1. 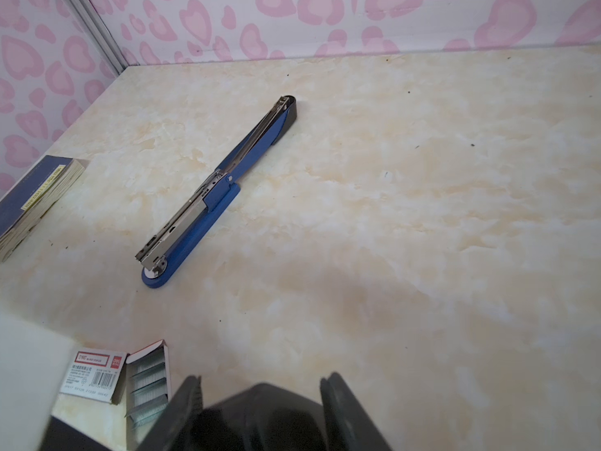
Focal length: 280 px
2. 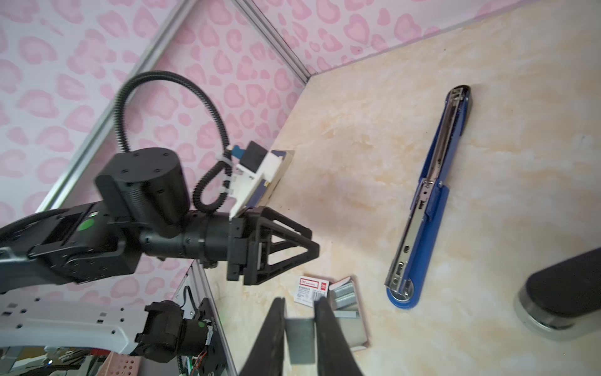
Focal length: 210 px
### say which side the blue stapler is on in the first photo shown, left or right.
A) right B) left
B

